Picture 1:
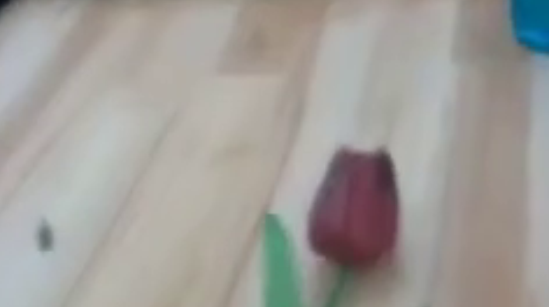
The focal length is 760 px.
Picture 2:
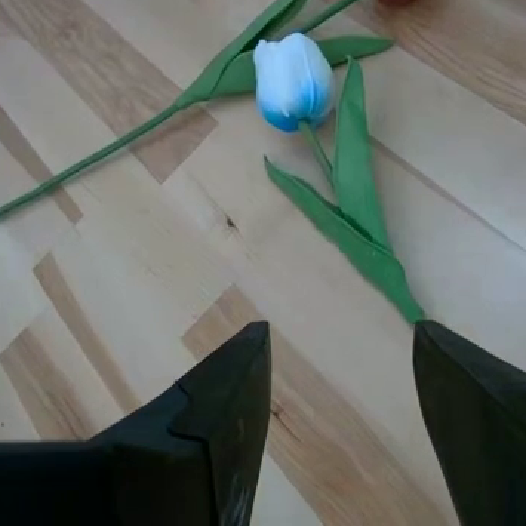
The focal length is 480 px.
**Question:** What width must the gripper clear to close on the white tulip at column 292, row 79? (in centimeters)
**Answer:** approximately 3.6 cm

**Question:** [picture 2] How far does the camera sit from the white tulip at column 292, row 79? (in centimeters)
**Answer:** approximately 21.8 cm

